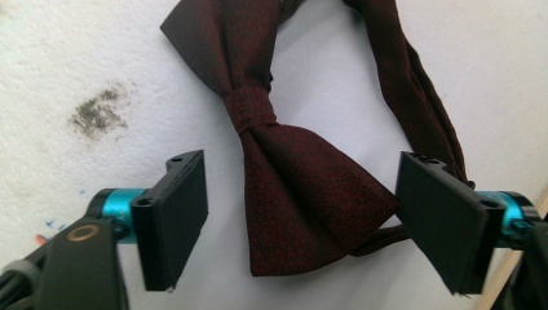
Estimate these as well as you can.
Estimate the distance that separates the spot at (97, 83) and the neck strap @ (414, 91). In cm, please. Number only. -> 14.4
Work out how far the spot at (463, 271) is from the spot at (312, 98). In cm, please. Number only. -> 8.8
Checking: how far is the spot at (97, 83) from my camera right now in cm? Number only. -> 12.6
is the neck strap @ (414, 91) further away than 20 cm from cam -> no
what depth is the spot at (255, 279) at
In cm, please. Number only. -> 11.3
How far into the scene is the spot at (312, 98), counting from the camera in cm? Number only. -> 13.0
which is nearer, the spot at (463, 271) or the spot at (303, 207) -> spot at (463, 271)
depth of the spot at (347, 29)
In cm, please. Number only. -> 13.8
